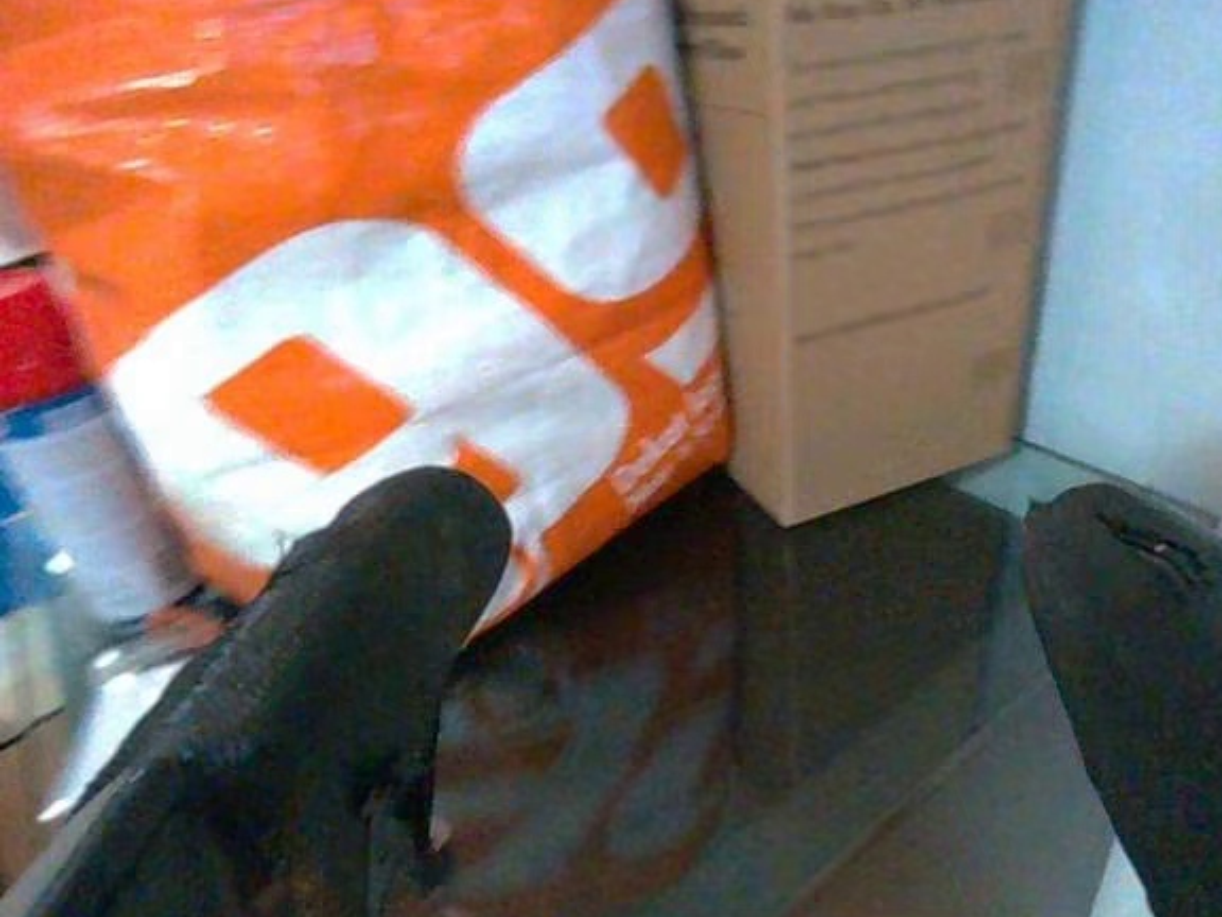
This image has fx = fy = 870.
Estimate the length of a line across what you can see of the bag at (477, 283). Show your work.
Actual span ≈ 29.1 cm
Endpoints: (75, 283), (711, 283)
Span in pixels = 711 − 75 = 636 px
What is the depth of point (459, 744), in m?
0.400
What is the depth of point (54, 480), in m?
0.435
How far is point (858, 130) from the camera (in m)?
0.412
